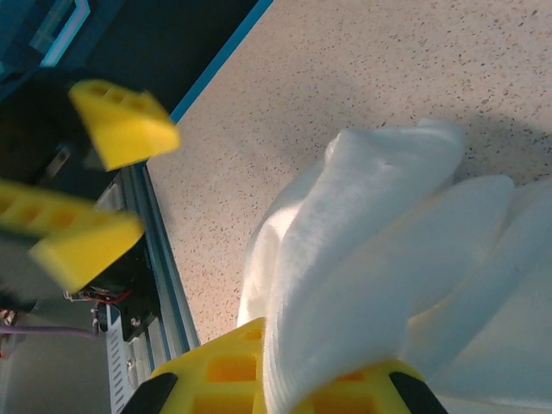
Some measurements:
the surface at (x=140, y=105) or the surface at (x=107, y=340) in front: the surface at (x=140, y=105)
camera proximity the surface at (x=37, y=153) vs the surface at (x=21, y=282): the surface at (x=21, y=282)
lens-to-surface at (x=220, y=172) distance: 472mm
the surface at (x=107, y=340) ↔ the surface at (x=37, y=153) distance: 385mm
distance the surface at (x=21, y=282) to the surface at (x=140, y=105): 111mm
